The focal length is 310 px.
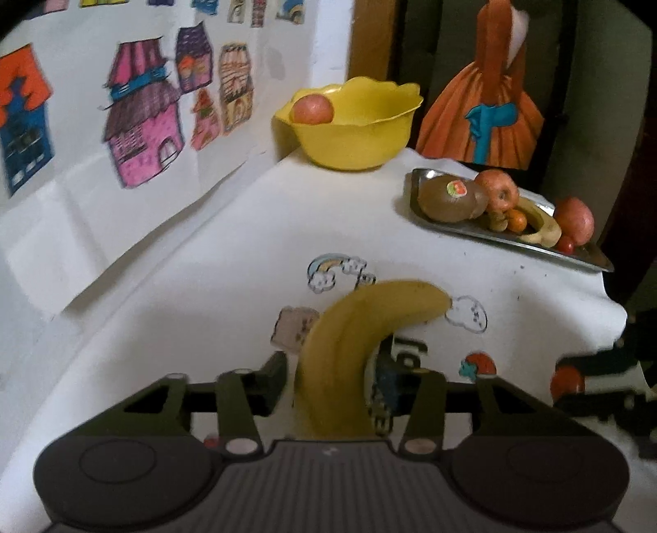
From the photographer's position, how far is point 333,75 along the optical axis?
1.643ft

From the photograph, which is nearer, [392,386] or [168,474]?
[168,474]

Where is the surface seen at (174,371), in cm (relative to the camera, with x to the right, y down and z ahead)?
(-9.4, 5.2, 16.1)

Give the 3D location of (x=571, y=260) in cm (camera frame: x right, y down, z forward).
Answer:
(29.7, -3.0, 28.8)

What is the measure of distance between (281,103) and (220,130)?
188 millimetres

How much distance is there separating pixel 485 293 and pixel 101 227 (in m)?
0.307

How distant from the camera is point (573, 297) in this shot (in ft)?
0.843

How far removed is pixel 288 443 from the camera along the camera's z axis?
5.9cm

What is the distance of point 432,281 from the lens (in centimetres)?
25.4

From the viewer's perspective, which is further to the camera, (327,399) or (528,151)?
(528,151)

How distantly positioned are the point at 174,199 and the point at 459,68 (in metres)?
0.861

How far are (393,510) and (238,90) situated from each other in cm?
36.0

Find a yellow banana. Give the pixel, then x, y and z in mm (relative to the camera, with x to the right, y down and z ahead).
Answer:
[361,328], at (16, 23, 161)

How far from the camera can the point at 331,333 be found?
152mm

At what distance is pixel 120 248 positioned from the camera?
17.4cm

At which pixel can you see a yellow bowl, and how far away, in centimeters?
(349, 144), 36.6 centimeters

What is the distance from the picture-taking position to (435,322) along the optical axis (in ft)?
0.712

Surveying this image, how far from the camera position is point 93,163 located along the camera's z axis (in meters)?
0.138

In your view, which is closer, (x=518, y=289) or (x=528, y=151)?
(x=518, y=289)

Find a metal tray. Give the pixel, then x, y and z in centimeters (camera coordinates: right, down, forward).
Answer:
[493, 240], at (19.2, -5.2, 32.1)
